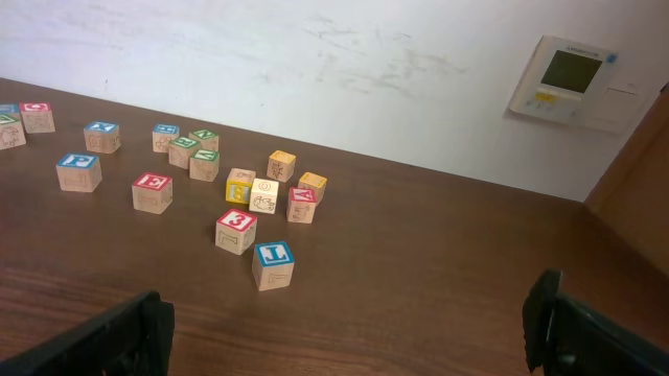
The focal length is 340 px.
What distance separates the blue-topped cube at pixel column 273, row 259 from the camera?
30.3 centimeters

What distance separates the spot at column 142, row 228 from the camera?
34.3 centimeters

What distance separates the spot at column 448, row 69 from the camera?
55.3 centimeters

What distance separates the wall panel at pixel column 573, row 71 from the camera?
53.6 centimeters

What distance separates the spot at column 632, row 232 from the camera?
57.1 centimeters

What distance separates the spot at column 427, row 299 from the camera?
34.8 centimeters

